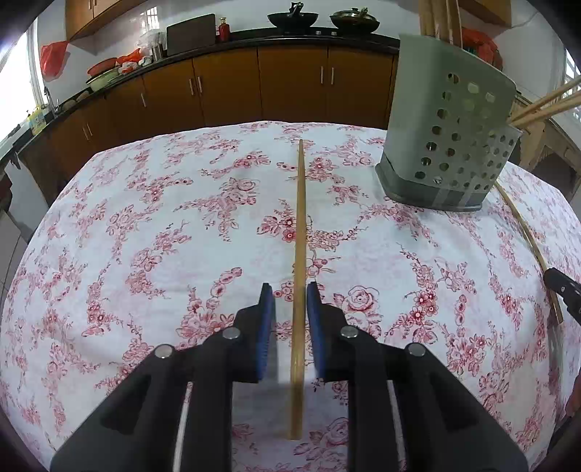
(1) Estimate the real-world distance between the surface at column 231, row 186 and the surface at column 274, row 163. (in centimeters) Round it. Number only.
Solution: 5
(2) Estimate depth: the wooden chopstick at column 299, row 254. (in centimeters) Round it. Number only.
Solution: 15
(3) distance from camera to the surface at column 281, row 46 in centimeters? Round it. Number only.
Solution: 86
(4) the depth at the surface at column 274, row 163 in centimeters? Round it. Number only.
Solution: 22
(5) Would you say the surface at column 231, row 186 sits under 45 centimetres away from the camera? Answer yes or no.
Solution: yes
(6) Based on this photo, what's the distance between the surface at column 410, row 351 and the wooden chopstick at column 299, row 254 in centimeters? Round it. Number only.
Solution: 10
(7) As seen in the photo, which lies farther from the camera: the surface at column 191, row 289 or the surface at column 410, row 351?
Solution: surface at column 191, row 289
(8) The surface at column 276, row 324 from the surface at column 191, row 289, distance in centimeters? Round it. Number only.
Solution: 6
